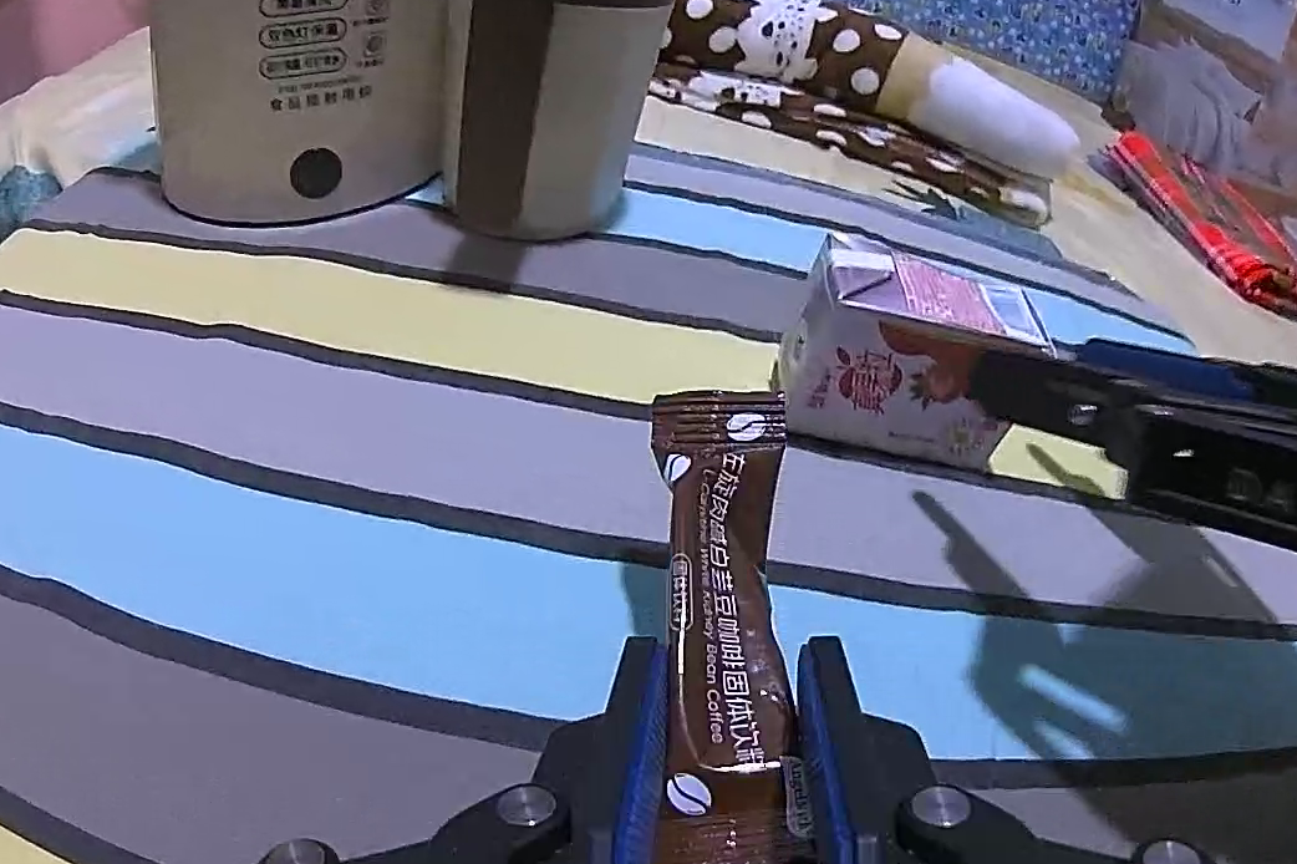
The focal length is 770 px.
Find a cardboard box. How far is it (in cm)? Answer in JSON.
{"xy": [874, 366], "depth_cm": 20.8}
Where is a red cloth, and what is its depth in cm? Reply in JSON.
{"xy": [1199, 208], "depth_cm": 79.5}
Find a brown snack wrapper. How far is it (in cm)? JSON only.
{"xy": [736, 793], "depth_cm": 10.1}
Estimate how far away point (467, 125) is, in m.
0.20
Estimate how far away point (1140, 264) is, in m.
0.68
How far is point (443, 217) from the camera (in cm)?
27.0
